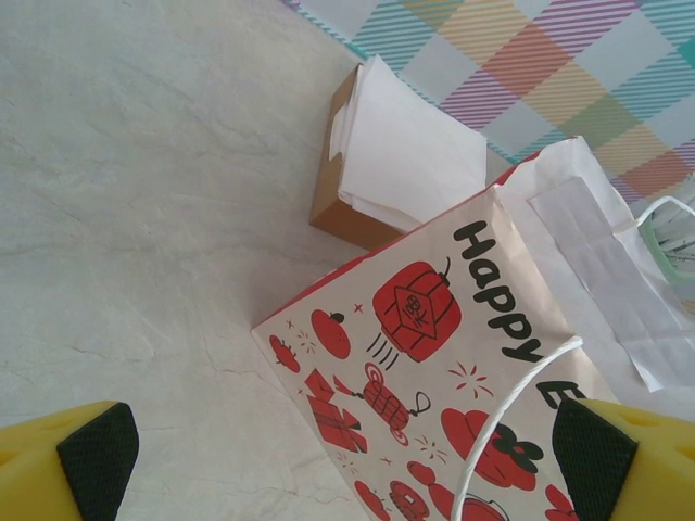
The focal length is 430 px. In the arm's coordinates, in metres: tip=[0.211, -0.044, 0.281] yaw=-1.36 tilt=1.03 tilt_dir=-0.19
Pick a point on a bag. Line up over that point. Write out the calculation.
Bag: pixel (434, 326)
Where the gripper would land: (134, 456)
Offset right in the picture ≈ 0.099 m
Offset up in the picture ≈ 0.056 m
Picture right, in the arm's axes = (cos(yaw), sin(yaw)) = (cos(-1.36), sin(-1.36)) = (0.209, -0.978)
Picture up, in the arm's axes = (-sin(yaw), cos(yaw)) = (0.978, 0.209)
Move = offset right × picture right + offset up × picture up = 0.099 × (0.209, -0.978) + 0.056 × (0.978, 0.209) = (0.075, -0.085) m
Target = tip + move = (0.211, -0.044) + (0.075, -0.085) = (0.286, -0.129) m
Length of the move = √(0.075² + (-0.085)²) = 0.113 m
Lined up before the move (within 0.02 m)? 0.113 ≥ 0.02, so no
